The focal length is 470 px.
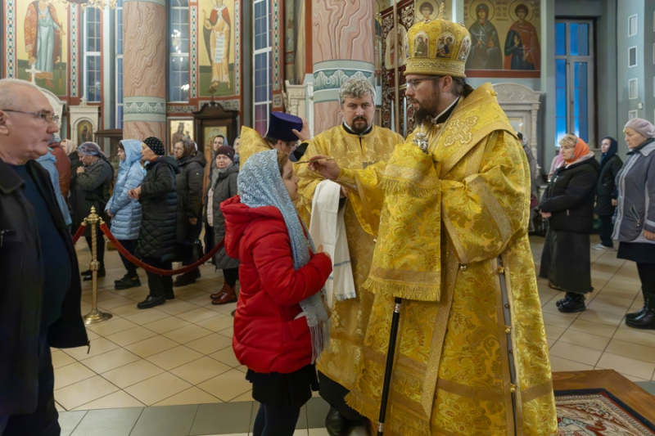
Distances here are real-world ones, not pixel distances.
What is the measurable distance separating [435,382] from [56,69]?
62.7 feet

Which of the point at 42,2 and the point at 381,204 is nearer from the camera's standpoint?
the point at 381,204

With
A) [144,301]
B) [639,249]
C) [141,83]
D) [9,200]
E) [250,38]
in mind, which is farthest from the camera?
[250,38]

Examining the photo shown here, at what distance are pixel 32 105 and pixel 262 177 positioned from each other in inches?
33.4

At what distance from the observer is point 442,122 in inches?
83.7

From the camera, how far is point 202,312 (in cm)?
514

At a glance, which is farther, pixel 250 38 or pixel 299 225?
pixel 250 38

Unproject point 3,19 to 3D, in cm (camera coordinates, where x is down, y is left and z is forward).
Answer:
(-698, 1137, 1653)

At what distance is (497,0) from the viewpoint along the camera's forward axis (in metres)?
12.5

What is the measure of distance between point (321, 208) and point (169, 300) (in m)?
3.68

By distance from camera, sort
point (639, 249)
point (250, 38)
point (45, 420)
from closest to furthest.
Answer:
point (45, 420) → point (639, 249) → point (250, 38)

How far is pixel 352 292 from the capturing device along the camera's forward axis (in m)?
2.62

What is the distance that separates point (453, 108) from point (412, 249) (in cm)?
68

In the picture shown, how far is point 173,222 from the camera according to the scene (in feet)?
17.8

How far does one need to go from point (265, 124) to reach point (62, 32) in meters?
8.40

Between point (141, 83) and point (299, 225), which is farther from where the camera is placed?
point (141, 83)

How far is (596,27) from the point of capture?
12289 mm

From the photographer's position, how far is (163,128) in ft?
36.3

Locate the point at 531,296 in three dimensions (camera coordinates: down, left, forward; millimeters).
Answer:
(326, -847, 1953)

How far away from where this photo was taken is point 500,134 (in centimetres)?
188

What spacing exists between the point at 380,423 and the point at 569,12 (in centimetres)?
1324

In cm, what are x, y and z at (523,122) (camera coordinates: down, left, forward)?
(-240, -492, 1180)

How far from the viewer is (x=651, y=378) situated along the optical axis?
136 inches
